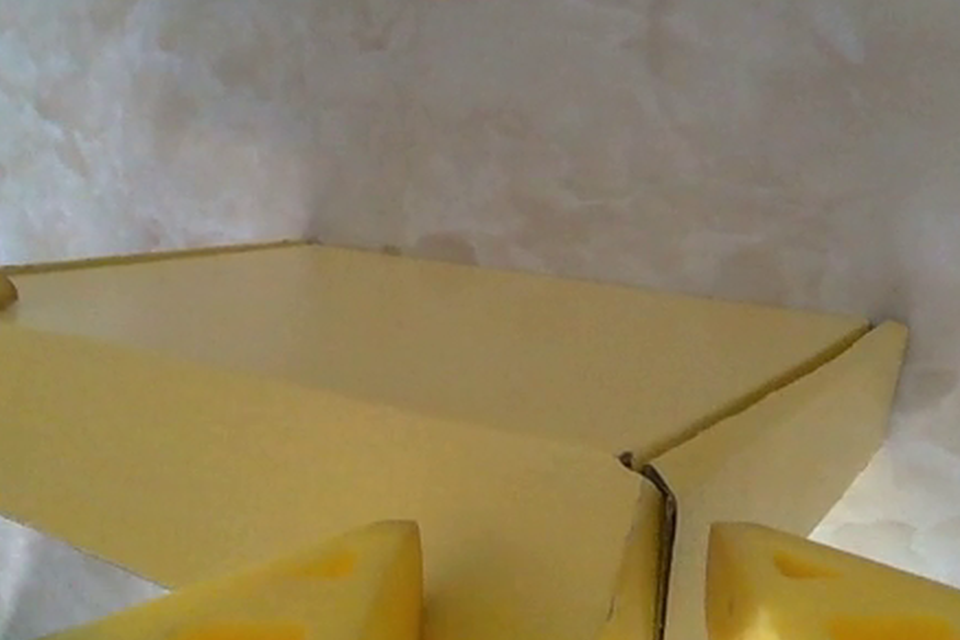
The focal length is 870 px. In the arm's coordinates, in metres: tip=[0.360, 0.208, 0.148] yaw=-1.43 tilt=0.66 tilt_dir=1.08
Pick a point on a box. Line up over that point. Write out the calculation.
Box: at (191, 415)
Going straight down, the gripper lands at: (581, 556)
Offset right in the picture ≈ -0.070 m
Offset up in the picture ≈ 0.006 m
Picture right, in the arm's axes = (cos(yaw), sin(yaw)) = (cos(-1.43), sin(-1.43)) = (0.140, -0.990)
Picture up, in the arm's axes = (-sin(yaw), cos(yaw)) = (0.990, 0.140)
Move = offset right × picture right + offset up × picture up = -0.070 × (0.140, -0.990) + 0.006 × (0.990, 0.140) = (-0.004, 0.070) m
Target = tip + move = (0.360, 0.208) + (-0.004, 0.070) = (0.356, 0.278) m
Distance to move = √((-0.004)² + 0.070²) = 0.070 m
Lined up before moving (within 0.02 m)? 0.070 ≥ 0.02, so no
